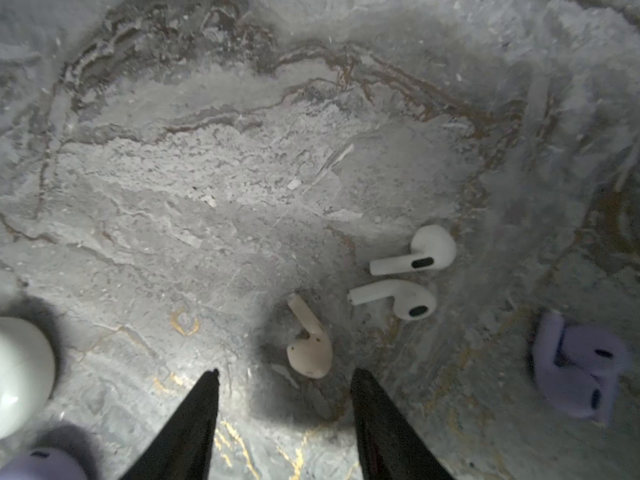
Operator: Looking at this shot, is the loose off-white earbud on the left side of the fingertips?
Robot: No
Operator: Left or right: which way does the loose off-white earbud travel to reach the lavender earbuds in this shot?
Robot: Right
Operator: Hey, if I nudge the gripper 2.5 centimeters forward, are the fingertips going to end up short of the loose off-white earbud?
Robot: No
